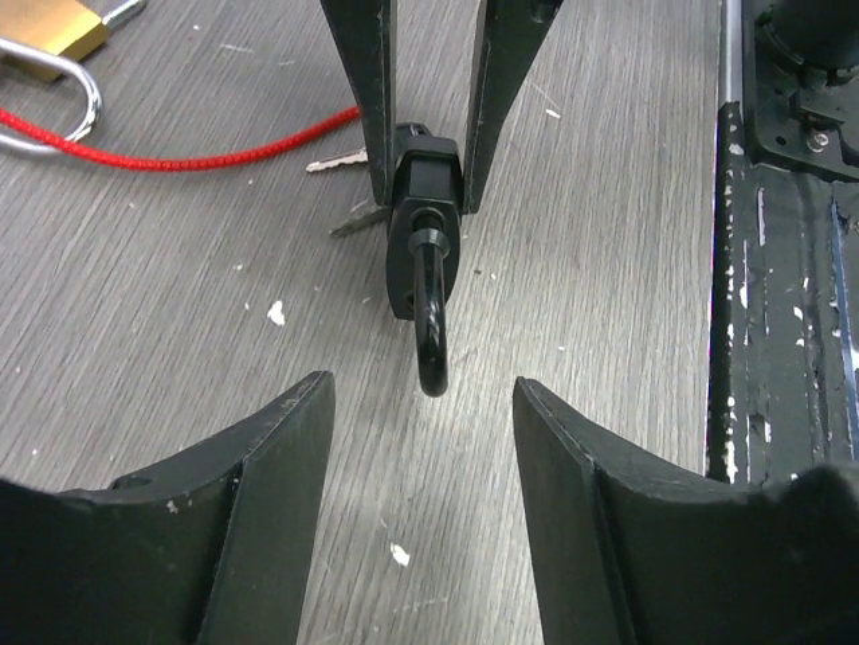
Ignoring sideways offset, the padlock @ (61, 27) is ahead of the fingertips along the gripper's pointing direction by 17.7 cm.
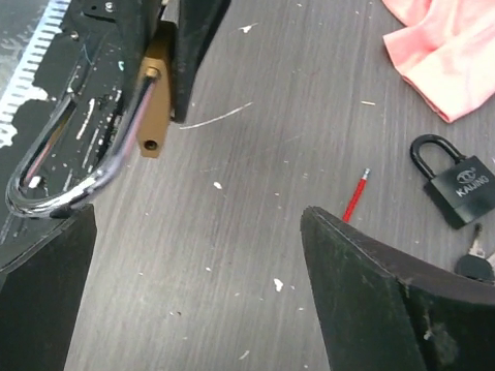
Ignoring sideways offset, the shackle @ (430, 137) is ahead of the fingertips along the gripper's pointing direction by 18.9 cm.
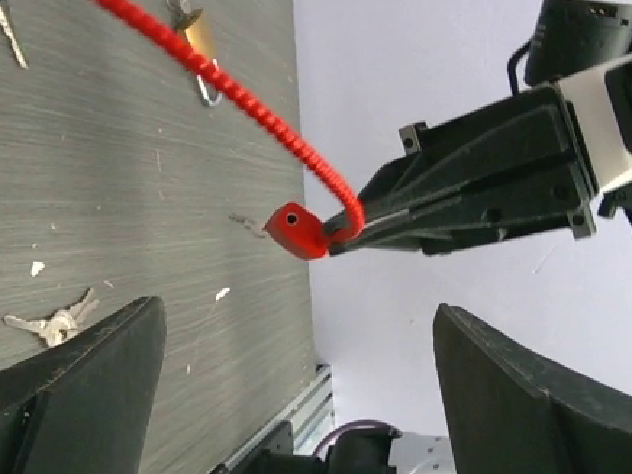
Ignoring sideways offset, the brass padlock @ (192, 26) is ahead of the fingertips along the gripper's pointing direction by 36.5 cm.
